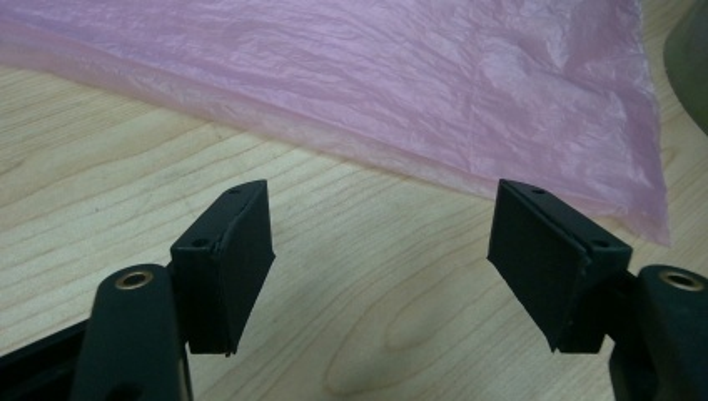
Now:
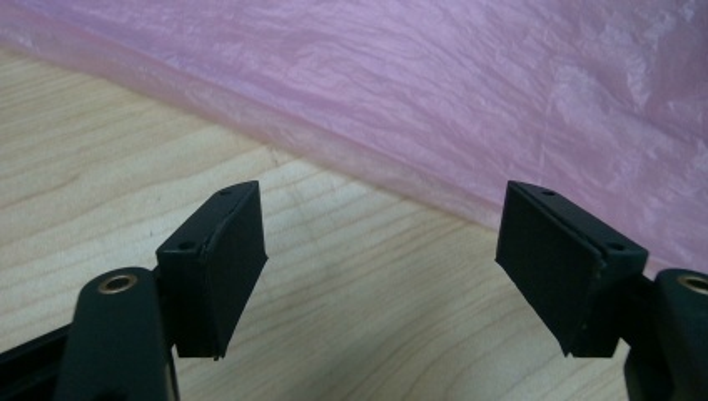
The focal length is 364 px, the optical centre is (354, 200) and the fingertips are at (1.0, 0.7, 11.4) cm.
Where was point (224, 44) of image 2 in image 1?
[168, 36]
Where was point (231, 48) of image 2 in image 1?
[174, 39]
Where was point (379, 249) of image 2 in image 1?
[319, 208]
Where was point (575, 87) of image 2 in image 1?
[500, 55]
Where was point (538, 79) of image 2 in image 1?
[466, 50]
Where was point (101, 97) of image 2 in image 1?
[46, 90]
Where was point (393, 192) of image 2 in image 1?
[332, 156]
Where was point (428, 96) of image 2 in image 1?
[363, 69]
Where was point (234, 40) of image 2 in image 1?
[177, 32]
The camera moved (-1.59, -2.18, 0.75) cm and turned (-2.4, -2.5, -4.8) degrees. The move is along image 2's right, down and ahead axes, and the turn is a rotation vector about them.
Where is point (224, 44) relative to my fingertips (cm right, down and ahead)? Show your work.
Same point in image 1: (168, 36)
Lens distortion: small
Without the rotation = (168, 36) rotated by (2.4, 2.5, 4.8) degrees = (199, 6)
Disparity in y = 6 - 44 = -38 px
Pixels from centre = 6 - 200 = -194 px
Depth = (focal length * move down - pixels from centre * move ahead) / disparity = (364 * (-2.18) - (-194) * 0.75) / (-38) = (-793.52 - (-145.5)) / (-38) = -648.02 / (-38) = 17.1 cm
Right of the camera = (x - centre x) * depth / focal length = (224 - 354) * 17.1 / 364 = -6.1 cm
Down from the camera = (y - centre y) * depth / focal length = (44 - 200) * 17.1 / 364 = -7.3 cm
Offset = (right, down, depth) - fingertips = (-6.1, -7.3, 17.1) - (1.0, 0.7, 11.4) = (-7.1, -8.0, 5.7) cm
Would the fingertips close on that exact spot? no
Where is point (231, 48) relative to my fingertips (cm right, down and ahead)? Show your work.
Same point in image 1: (174, 39)
Lens distortion: small
Without the rotation = (174, 39) rotated by (2.4, 2.5, 4.8) degrees = (205, 10)
Disparity in y = 10 - 48 = -38 px
Pixels from centre = 10 - 200 = -190 px
Depth = (focal length * move down - pixels from centre * move ahead) / disparity = (364 * (-2.18) - (-190) * 0.75) / (-38) = (-793.52 - (-142.5)) / (-38) = -651.02 / (-38) = 17.1 cm
Right of the camera = (x - centre x) * depth / focal length = (231 - 354) * 17.1 / 364 = -5.8 cm
Down from the camera = (y - centre y) * depth / focal length = (48 - 200) * 17.1 / 364 = -7.1 cm
Offset = (right, down, depth) - fingertips = (-5.8, -7.1, 17.1) - (1.0, 0.7, 11.4) = (-6.8, -7.8, 5.7) cm
Would the fingertips close on that exact spot? no
